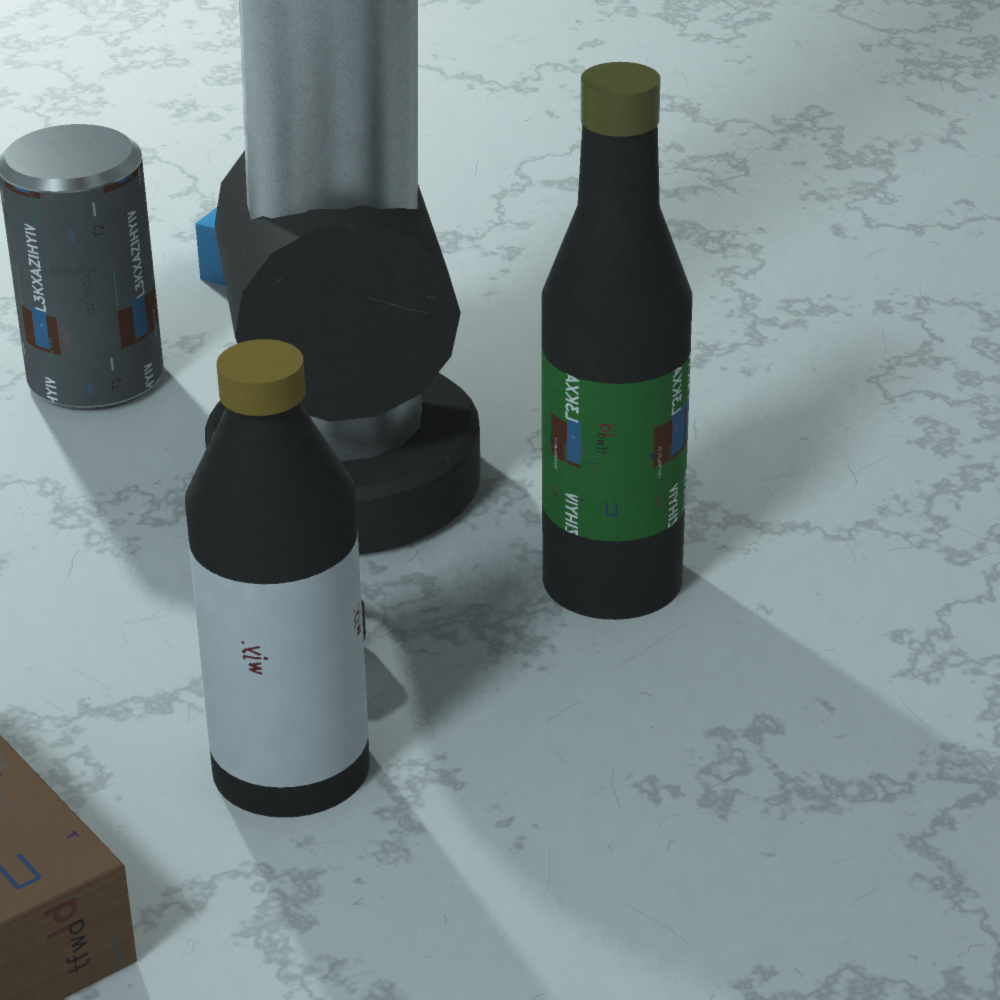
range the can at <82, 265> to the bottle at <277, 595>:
31.2 cm
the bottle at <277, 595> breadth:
6.0 cm
